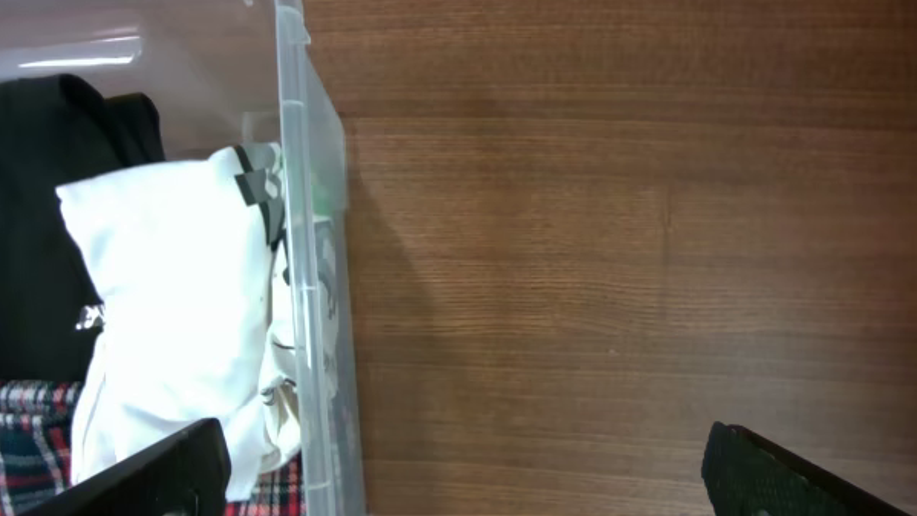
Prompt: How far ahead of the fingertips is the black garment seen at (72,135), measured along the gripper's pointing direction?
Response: About 20.1 cm along the axis.

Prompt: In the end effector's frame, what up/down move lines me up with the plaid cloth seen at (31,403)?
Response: It's 10.6 cm down.

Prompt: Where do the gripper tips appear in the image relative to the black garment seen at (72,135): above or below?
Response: The gripper tips appear below the black garment seen at (72,135) in the image.

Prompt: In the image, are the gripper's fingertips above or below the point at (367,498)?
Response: The gripper's fingertips appear above the point at (367,498) in the image.

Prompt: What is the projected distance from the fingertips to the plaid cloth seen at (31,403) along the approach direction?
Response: Still 13.4 cm.

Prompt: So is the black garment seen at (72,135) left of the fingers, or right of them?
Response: Pretty sure it's left.

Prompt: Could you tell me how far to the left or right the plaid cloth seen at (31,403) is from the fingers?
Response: About 23.9 cm left.

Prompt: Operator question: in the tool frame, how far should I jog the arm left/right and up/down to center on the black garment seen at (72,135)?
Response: Go 22.3 cm left and 2.3 cm up.

